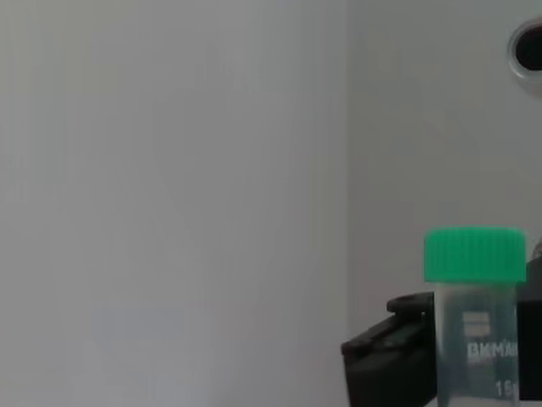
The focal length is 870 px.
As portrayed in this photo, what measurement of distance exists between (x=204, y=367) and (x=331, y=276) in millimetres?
345

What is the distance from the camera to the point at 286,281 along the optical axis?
0.97 metres

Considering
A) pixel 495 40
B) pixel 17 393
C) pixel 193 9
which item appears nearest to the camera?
pixel 17 393

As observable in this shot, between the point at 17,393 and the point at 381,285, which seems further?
the point at 381,285

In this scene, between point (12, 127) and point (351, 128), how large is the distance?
651 millimetres

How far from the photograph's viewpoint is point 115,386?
25.84 inches

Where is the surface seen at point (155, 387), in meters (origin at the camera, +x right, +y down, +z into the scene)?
(-0.094, 0.150, 0.710)

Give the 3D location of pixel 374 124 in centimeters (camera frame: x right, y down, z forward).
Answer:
(13.3, -10.2, 113.1)

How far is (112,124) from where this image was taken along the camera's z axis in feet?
2.13

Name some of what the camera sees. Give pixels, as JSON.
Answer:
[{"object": "tube", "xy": [480, 368]}]

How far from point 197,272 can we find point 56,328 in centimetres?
20.2

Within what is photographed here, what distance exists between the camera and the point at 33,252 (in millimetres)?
568

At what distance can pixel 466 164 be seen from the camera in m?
1.09

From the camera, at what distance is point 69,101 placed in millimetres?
602

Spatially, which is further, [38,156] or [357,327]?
[357,327]

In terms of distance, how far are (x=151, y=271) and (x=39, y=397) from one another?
0.16 m

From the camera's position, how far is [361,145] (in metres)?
1.14

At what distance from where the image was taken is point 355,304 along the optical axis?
45.16 inches
